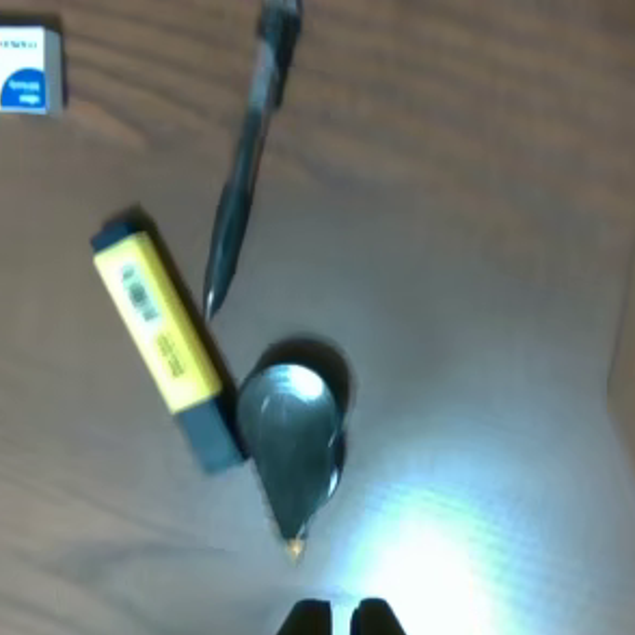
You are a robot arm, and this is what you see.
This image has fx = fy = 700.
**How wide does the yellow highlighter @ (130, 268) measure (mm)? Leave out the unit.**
26

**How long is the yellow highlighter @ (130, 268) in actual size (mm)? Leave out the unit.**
116

